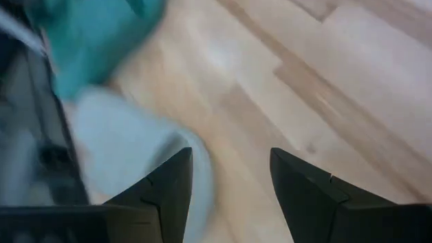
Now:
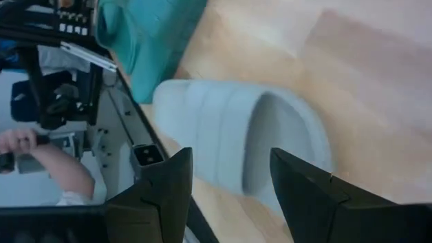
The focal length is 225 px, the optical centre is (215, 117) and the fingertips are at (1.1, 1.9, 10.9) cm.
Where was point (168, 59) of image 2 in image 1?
[103, 69]
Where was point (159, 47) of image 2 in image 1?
[97, 54]
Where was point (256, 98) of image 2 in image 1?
[167, 136]
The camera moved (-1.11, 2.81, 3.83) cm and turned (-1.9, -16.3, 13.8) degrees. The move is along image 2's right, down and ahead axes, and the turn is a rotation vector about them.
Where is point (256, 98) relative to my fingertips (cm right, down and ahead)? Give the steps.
Match in image 1: (167, 136)
Lens distortion: small
Without the rotation = (167, 136) rotated by (1.9, 16.3, -13.8) degrees = (236, 131)
Shift in y = 131 - 98 = 33 px
Pixels from centre = 131 - 117 = 14 px
Depth = (focal length · move down - pixels from centre · move ahead) / shift = (225 · 2.81 - 14 · 3.83) / 33 = (632.25 - 53.62) / 33 = 578.63 / 33 = 17.5 cm
Right of the camera = (x - centre x) · depth / focal length = (256 - 215) · 17.5 / 225 = 3.2 cm
Down from the camera = (y - centre y) · depth / focal length = (98 - 117) · 17.5 / 225 = -1.5 cm
From the fingertips = (right, down, depth) - fingertips = (3.2, -1.5, 17.5) - (1.1, 1.9, 10.9) = (2.1, -3.4, 6.6) cm
Between the fingers? no
